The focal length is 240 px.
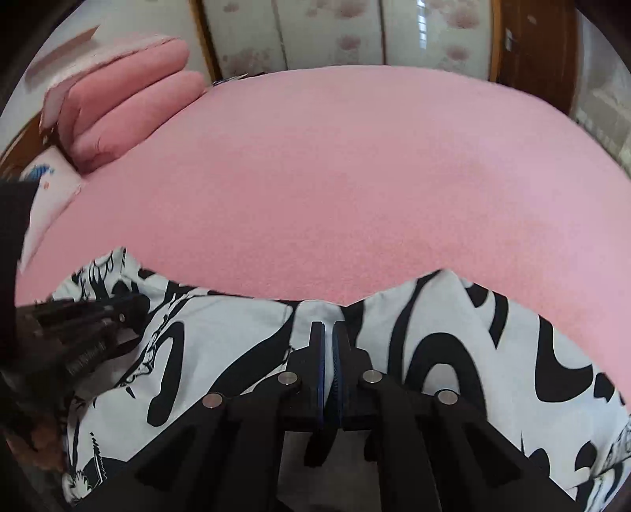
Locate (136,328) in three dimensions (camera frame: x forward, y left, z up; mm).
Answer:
(138, 132, -44)

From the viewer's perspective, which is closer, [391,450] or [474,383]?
[391,450]

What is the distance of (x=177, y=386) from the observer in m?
0.106

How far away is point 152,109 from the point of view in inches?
24.69

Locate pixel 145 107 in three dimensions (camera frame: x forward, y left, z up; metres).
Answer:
(0.599, 0.660, 0.622)

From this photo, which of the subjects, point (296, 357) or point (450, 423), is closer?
point (450, 423)

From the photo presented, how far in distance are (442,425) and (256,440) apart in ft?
0.175

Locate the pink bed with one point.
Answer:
(355, 177)

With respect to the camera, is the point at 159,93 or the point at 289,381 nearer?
the point at 289,381

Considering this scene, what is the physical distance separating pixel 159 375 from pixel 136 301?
0.064 meters

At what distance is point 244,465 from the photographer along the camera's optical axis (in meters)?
0.041

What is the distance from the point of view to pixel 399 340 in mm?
107

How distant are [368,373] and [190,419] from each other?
6.1 cm

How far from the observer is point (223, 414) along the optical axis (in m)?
0.059

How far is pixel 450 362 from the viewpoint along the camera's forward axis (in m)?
0.090

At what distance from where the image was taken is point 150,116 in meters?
0.626

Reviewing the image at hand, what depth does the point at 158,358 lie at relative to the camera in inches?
4.68

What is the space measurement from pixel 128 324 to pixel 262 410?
0.139 meters
